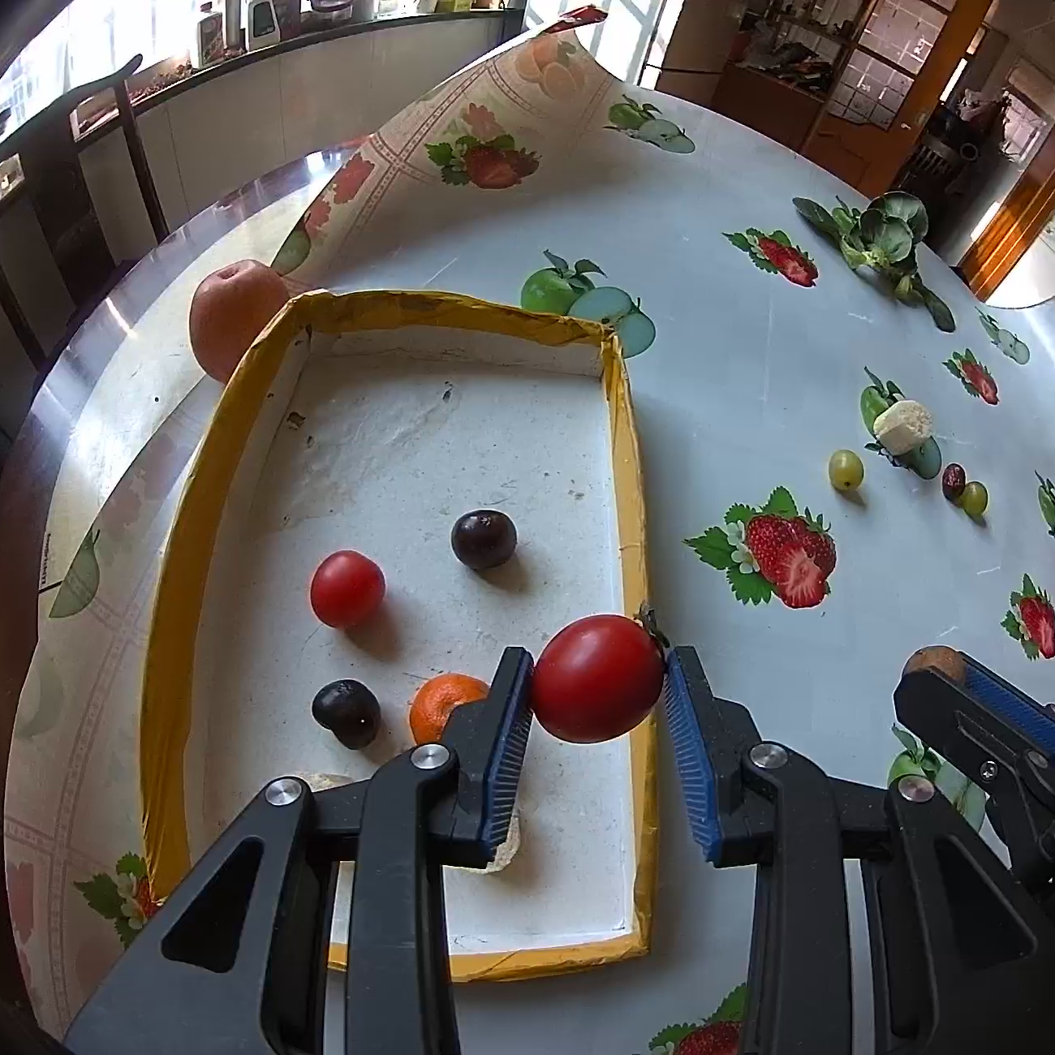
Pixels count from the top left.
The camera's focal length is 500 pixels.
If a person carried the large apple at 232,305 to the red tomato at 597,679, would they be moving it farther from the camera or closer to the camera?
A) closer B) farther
A) closer
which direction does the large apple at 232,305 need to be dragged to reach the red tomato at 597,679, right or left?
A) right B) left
A) right
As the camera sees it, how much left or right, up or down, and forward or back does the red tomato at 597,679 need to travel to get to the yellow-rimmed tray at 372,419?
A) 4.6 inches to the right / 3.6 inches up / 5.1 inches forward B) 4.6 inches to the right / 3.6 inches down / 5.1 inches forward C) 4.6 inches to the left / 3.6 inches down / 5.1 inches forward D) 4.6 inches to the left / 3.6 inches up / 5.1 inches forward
D) 4.6 inches to the left / 3.6 inches up / 5.1 inches forward
